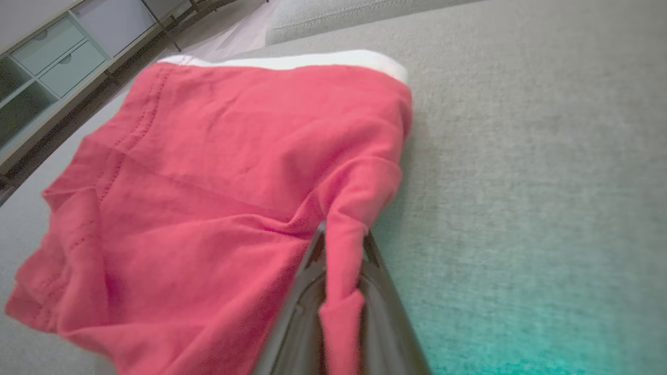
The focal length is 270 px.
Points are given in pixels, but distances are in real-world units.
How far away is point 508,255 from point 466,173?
0.121 feet

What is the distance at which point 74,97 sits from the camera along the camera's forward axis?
5.429ft

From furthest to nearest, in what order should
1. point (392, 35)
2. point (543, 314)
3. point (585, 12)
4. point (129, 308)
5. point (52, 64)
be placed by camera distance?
point (52, 64) → point (392, 35) → point (585, 12) → point (129, 308) → point (543, 314)

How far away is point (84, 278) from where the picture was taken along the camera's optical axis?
0.329 feet

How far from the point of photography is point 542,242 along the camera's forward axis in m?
0.083

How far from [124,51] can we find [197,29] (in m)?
0.567

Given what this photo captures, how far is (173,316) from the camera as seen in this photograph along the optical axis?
0.095 metres

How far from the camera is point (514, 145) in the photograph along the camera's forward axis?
0.356ft

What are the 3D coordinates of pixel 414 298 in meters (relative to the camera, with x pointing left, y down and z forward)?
(-0.027, 0.037, 0.086)

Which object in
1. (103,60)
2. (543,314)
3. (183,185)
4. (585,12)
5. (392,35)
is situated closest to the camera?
(543,314)

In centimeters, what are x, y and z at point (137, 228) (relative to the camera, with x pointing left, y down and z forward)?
(8.3, 1.7, 11.4)

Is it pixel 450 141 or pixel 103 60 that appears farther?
pixel 103 60

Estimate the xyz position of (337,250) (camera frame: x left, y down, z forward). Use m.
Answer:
(-0.001, 0.018, 0.075)

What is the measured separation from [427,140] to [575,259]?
0.237 feet

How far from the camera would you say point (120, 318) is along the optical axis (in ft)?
0.324

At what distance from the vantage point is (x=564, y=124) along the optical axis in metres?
0.106

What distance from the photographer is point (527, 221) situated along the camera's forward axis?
88mm

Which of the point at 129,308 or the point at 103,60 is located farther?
the point at 103,60

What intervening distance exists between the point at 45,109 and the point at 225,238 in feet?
7.528

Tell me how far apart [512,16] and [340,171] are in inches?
6.98

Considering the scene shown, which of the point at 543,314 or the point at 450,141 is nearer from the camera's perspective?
the point at 543,314

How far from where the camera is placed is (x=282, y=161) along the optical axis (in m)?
0.103

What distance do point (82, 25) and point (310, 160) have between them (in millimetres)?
2415
